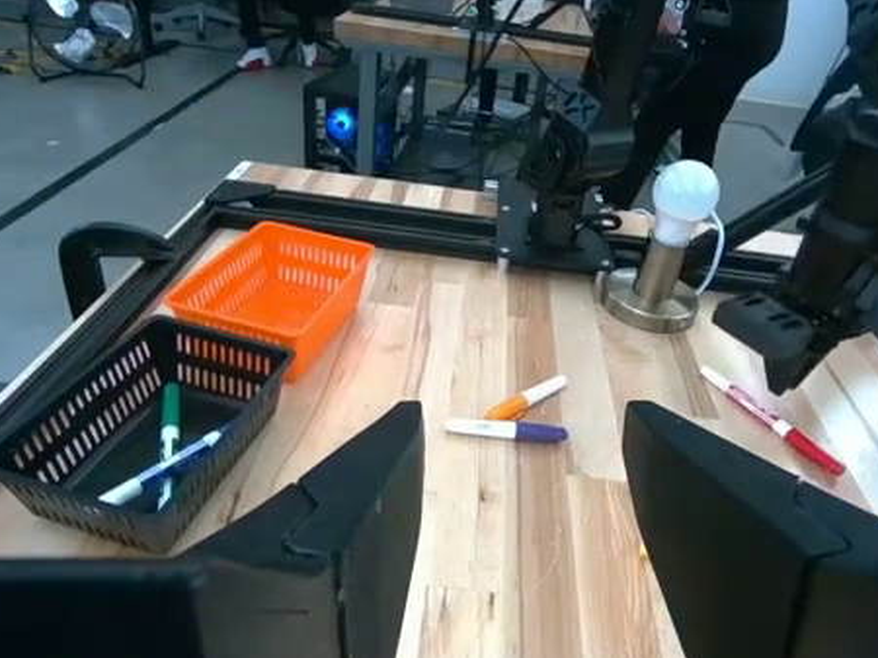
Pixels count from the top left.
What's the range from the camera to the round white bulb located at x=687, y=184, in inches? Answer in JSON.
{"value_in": 21.8}
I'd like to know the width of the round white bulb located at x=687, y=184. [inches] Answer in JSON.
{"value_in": 2.1}
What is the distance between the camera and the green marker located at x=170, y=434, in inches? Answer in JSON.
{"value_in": 16.3}
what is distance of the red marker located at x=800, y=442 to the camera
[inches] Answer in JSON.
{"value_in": 19.1}
